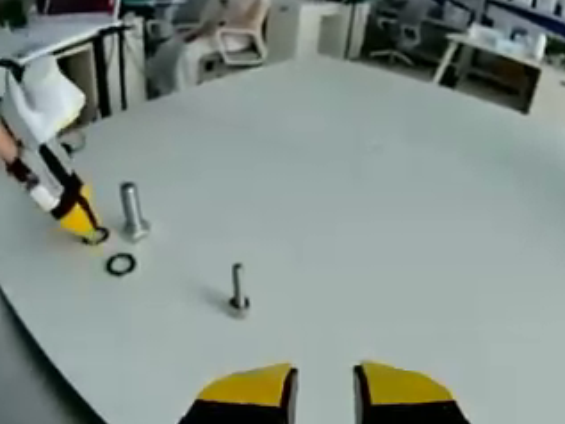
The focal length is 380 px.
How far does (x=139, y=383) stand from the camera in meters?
0.27

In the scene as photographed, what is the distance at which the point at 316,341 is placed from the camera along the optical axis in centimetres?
32.0

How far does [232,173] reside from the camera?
548 mm

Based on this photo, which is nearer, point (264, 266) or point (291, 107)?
point (264, 266)

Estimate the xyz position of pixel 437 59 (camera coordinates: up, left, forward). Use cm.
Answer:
(201.6, -202.5, 439.5)

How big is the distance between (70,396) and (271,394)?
263mm

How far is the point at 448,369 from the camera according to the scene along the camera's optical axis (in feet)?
0.96

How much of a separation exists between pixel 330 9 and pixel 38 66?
3963mm

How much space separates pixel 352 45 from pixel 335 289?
4.17 m

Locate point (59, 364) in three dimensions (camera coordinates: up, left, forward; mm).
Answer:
(-135, 199, 272)

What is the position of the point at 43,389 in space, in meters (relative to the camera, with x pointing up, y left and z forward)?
(-0.154, 0.210, 0.252)

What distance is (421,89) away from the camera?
101.2cm

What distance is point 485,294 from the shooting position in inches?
14.51

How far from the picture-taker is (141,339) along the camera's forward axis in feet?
1.01

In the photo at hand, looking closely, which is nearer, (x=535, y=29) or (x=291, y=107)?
(x=291, y=107)

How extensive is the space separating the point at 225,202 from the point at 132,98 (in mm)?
2121

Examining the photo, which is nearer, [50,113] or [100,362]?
[100,362]

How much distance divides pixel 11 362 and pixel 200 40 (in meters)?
2.33

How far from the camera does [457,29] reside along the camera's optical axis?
4.39 m

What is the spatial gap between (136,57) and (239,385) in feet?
8.22

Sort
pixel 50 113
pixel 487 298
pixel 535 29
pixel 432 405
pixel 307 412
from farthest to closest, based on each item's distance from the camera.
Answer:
pixel 535 29 → pixel 487 298 → pixel 50 113 → pixel 307 412 → pixel 432 405

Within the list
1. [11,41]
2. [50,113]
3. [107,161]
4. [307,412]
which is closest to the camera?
[307,412]

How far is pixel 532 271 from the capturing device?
397 millimetres
